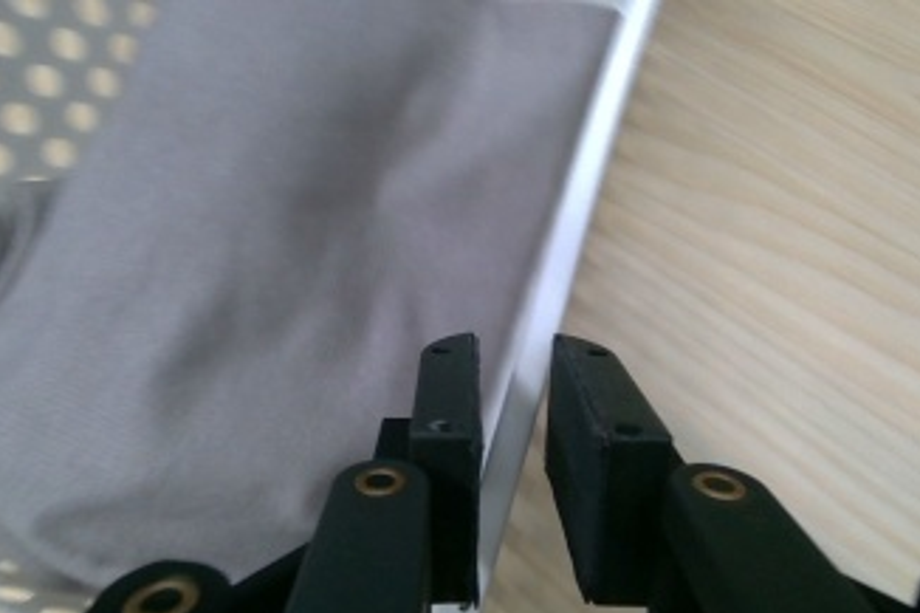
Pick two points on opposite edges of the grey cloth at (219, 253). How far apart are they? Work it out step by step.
Real span ≈ 15.4 cm
Opposite edges: (55, 198), (498, 349)
Apparent span = √((498 − 55)² + (349 − 198)²) = 468 px
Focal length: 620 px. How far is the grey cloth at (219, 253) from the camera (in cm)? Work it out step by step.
Depth = focal length × real span / apparent span = 620 × 15.4 / 468 = 20.4 cm
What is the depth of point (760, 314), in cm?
18.8
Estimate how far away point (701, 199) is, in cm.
20.1
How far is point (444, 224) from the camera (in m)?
0.203
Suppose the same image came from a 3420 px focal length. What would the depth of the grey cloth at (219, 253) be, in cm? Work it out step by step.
Depth = focal length × real span / apparent span = 3420 × 15.4 / 468 = 112.5 cm
